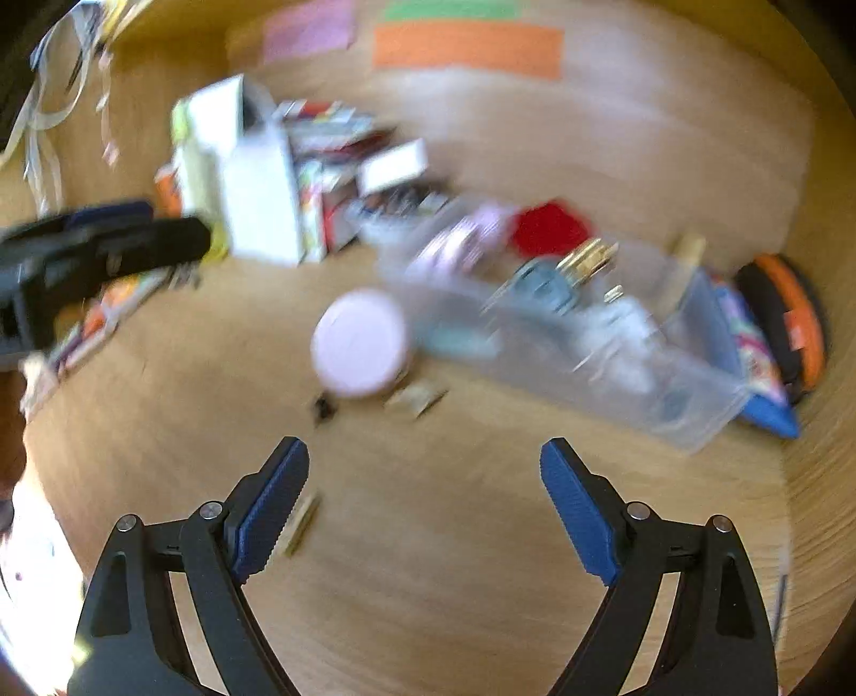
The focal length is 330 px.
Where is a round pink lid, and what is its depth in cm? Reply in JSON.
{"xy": [359, 342], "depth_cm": 18.5}
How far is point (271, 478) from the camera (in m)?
0.078
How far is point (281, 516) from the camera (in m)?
0.078
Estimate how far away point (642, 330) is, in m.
0.207
